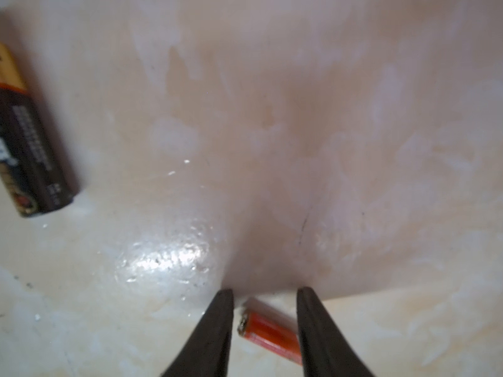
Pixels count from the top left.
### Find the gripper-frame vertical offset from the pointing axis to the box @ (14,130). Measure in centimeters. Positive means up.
7.3

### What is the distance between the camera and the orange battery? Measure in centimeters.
9.8

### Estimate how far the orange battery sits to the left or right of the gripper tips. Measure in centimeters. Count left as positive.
-0.3

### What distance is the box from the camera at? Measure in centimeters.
6.4

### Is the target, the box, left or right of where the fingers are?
left

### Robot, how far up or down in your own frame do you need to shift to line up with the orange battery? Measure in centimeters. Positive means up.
-1.3

